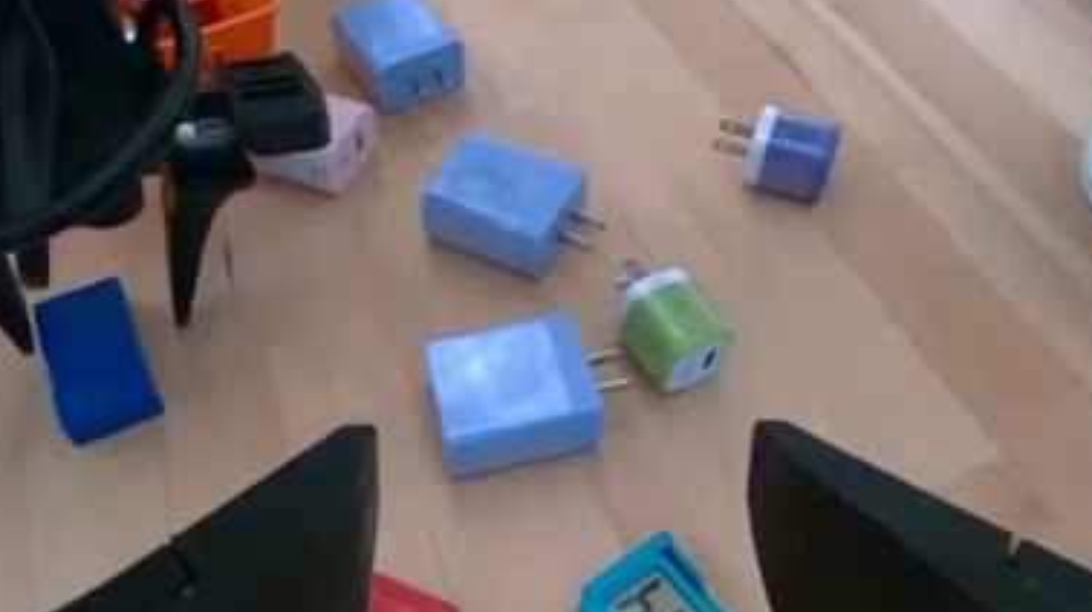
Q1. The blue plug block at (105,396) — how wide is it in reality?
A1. 3.4 cm

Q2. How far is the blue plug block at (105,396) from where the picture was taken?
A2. 33.9 cm

